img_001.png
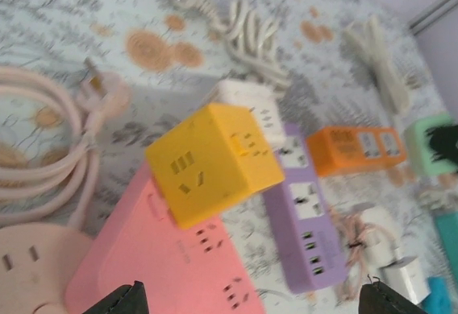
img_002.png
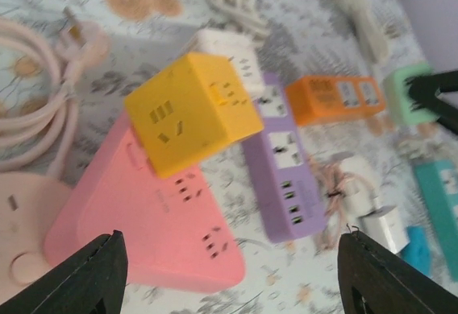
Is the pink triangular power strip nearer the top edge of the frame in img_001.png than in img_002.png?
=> no
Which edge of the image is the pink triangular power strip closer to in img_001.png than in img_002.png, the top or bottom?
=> bottom
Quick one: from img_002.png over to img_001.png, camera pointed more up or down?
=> up
